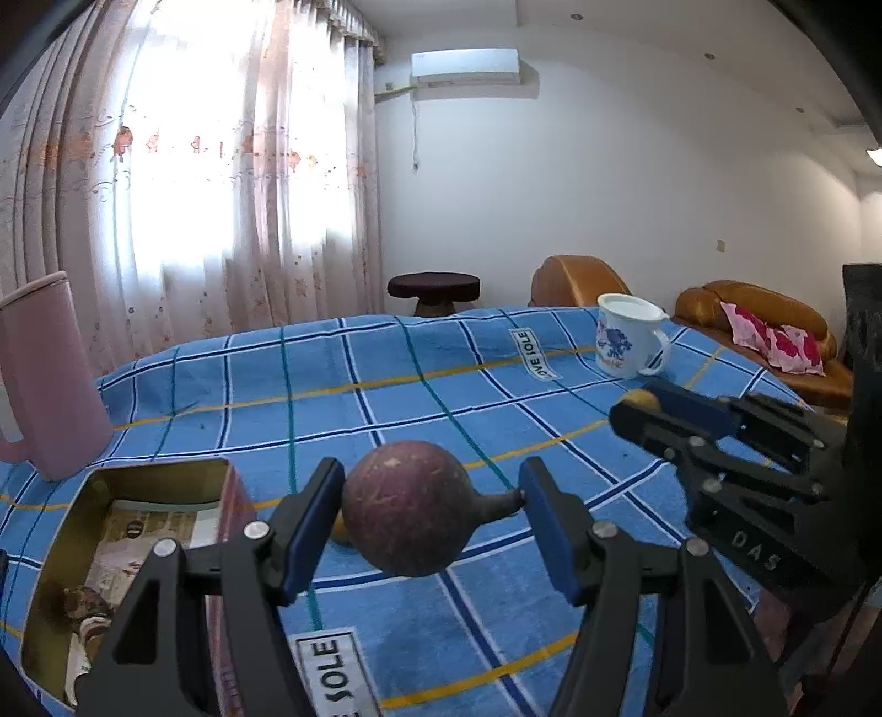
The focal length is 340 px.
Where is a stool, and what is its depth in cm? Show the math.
Location: (436, 289)
Edge pixels: (390, 294), (479, 294)
Apparent size = 479 - 390 = 89 px
True size ≈ 56.8 cm
Depth = focal length · true size / apparent size = 340 · 56.8 / 89 = 217.0 cm
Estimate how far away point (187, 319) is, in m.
0.973
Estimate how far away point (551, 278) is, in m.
1.580
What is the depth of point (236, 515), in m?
0.170
